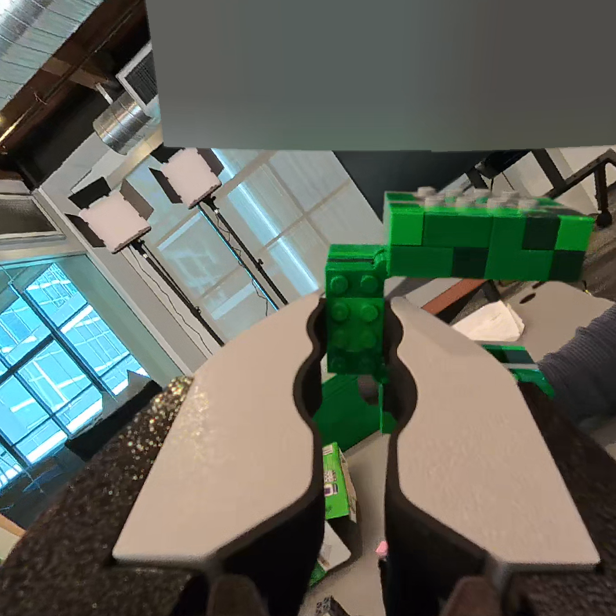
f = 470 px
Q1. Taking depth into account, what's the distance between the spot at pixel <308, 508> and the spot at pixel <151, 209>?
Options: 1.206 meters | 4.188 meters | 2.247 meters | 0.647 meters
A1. 2.247 meters

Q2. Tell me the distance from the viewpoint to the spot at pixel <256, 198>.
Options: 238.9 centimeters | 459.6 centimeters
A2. 459.6 centimeters

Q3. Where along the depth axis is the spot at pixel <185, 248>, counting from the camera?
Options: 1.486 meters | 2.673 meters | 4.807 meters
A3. 4.807 meters

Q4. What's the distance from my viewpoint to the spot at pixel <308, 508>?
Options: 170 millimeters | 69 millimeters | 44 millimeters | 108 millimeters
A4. 69 millimeters

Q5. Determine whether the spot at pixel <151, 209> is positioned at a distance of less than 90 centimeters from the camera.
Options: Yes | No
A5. No

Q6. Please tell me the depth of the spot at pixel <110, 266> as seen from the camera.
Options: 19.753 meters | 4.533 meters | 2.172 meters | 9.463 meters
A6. 4.533 meters

